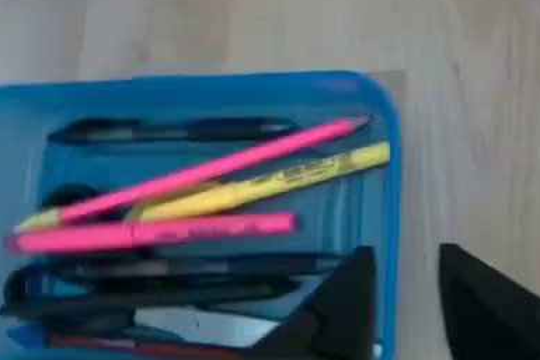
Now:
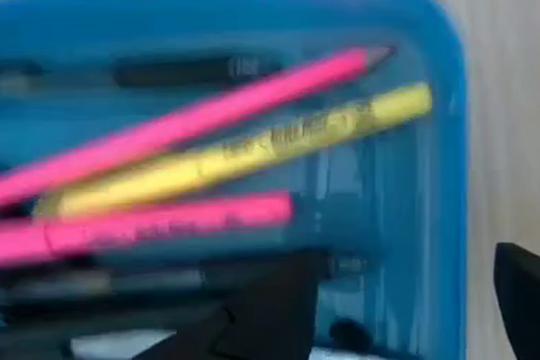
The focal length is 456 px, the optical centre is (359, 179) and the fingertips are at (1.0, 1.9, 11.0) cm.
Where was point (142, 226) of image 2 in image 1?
[193, 230]
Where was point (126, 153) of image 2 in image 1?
[189, 181]
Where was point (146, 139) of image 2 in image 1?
[203, 172]
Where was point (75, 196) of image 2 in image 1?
[151, 208]
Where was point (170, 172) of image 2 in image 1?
[215, 195]
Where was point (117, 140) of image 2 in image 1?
[183, 173]
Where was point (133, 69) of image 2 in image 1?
[199, 125]
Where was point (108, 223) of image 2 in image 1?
[171, 227]
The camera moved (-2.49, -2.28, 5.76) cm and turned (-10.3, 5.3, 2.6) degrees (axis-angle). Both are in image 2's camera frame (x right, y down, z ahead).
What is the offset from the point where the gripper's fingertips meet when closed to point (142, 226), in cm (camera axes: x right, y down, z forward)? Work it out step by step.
Match in image 1: (193, 230)
Lens distortion: small
Without the rotation = (193, 230) rotated by (10.3, -5.3, -2.6) degrees = (145, 157)
Parallax in y = 157 − 226 = -69 px
Pixels from centre = 157 − 179 = -22 px
Depth = (focal length × move down − pixels from centre × move ahead) ÷ parallax = (456 × (-2.28) − (-22) × 5.76) ÷ (-69) = (-1039.68 − (-126.72)) ÷ (-69) = -912.96 ÷ (-69) = 13.2 cm
Right of the camera = (x − centre x) × depth ÷ focal length = (142 − 359) × 13.2 ÷ 456 = -6.3 cm
Down from the camera = (y − centre y) × depth ÷ focal length = (226 − 179) × 13.2 ÷ 456 = 1.4 cm
Offset = (right, down, depth) − fingertips = (-6.3, 1.4, 13.2) − (1.0, 1.9, 11.0) = (-7.3, -0.5, 2.2) cm
Between the fingers? no
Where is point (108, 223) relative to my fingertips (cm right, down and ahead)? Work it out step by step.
Match in image 1: (171, 227)
Lens distortion: small
Without the rotation = (171, 227) rotated by (10.3, -5.3, -2.6) degrees = (121, 155)
Parallax in y = 155 − 223 = -68 px
Pixels from centre = 155 − 179 = -24 px
Depth = (focal length × move down − pixels from centre × move ahead) ÷ parallax = (456 × (-2.28) − (-24) × 5.76) ÷ (-68) = (-1039.68 − (-138.24)) ÷ (-68) = -901.44 ÷ (-68) = 13.3 cm
Right of the camera = (x − centre x) × depth ÷ focal length = (108 − 359) × 13.3 ÷ 456 = -7.3 cm
Down from the camera = (y − centre y) × depth ÷ focal length = (223 − 179) × 13.3 ÷ 456 = 1.3 cm
Offset = (right, down, depth) − fingertips = (-7.3, 1.3, 13.3) − (1.0, 1.9, 11.0) = (-8.3, -0.6, 2.3) cm
Between the fingers? no
